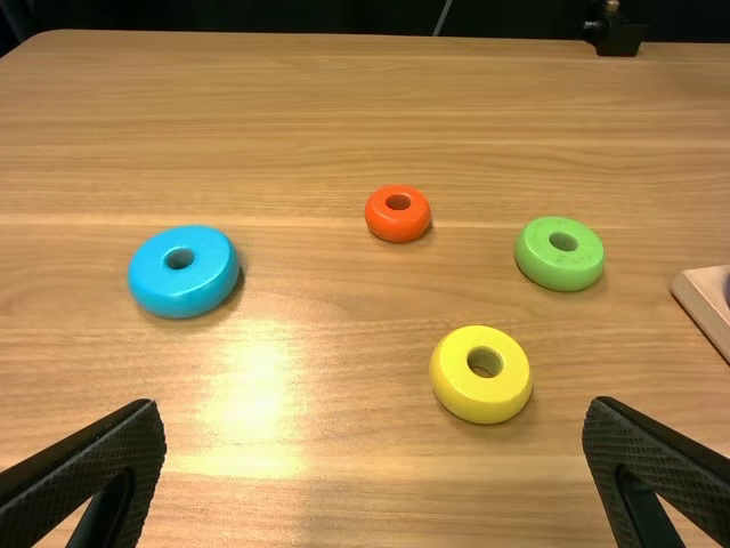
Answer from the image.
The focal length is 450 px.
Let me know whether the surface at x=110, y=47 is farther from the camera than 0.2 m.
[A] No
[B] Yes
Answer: B
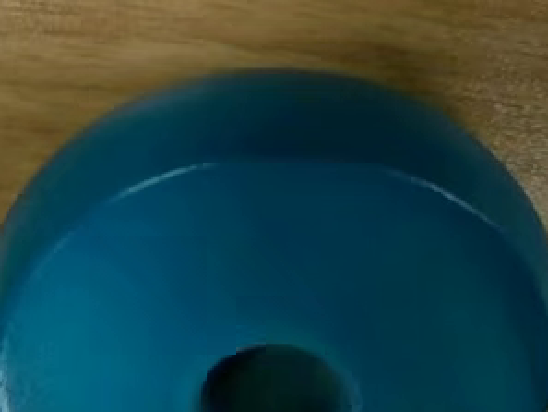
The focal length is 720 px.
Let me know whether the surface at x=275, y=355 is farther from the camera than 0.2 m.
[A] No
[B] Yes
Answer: A
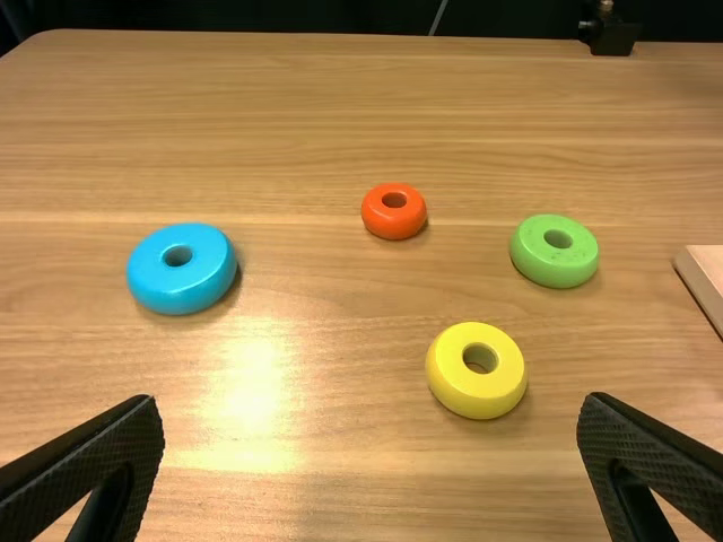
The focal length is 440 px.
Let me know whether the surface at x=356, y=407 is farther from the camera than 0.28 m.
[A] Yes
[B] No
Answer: B
